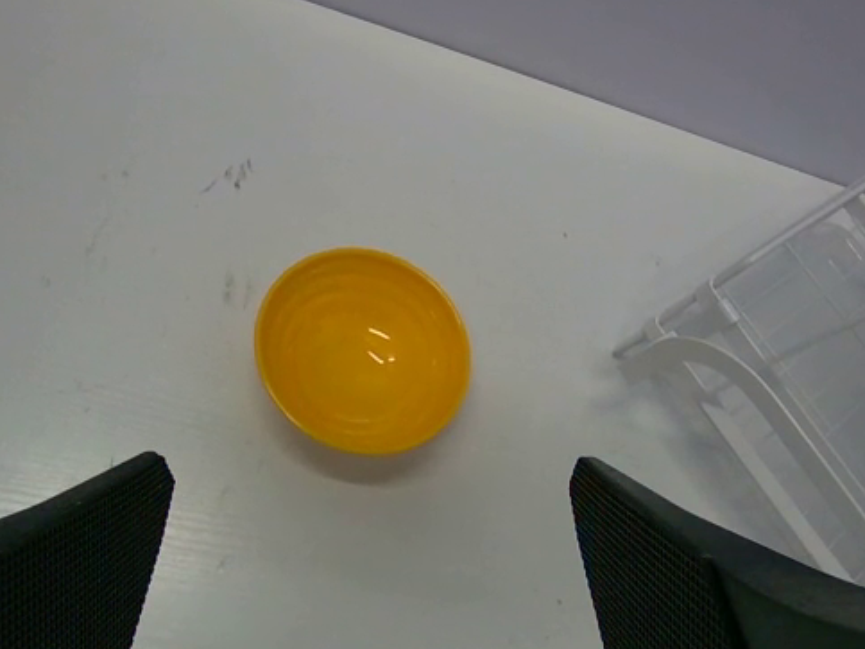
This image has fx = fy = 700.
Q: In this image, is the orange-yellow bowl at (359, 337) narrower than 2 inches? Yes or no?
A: No
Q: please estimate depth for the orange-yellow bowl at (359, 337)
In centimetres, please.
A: It's 42.8 centimetres away.
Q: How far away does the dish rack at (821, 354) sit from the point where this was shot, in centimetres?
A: 55.8 centimetres.
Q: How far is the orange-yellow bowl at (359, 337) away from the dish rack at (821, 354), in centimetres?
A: I get 38.6 centimetres.
